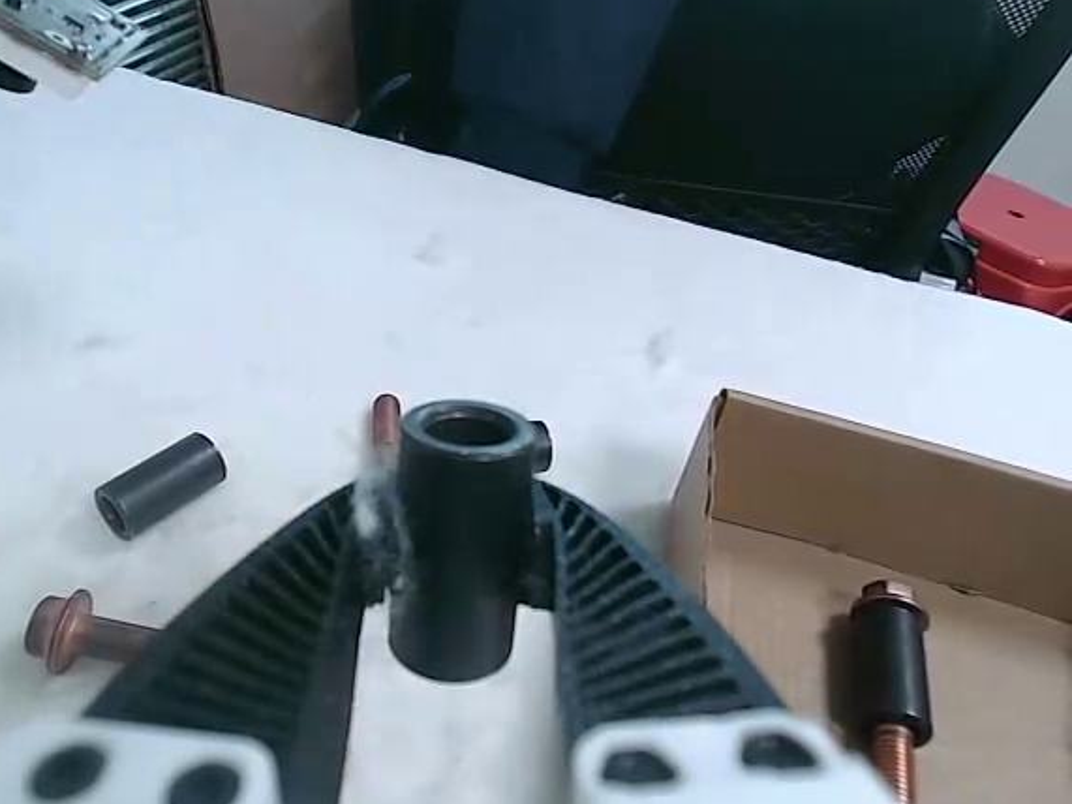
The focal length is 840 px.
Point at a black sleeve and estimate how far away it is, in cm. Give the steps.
Pixel: (460, 513)
Edge pixels: (448, 680), (478, 402)
Size in pixels = sqrt((478 - 448)^2 + (680 - 402)^2) = 280 px
Real size ≈ 4.1 cm
Distance = focal length * real size / size in pixels = 840 * 4.1 / 280 = 12.3 cm
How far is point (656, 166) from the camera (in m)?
0.713
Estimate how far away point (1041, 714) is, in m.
0.249
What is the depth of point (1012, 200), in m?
1.425
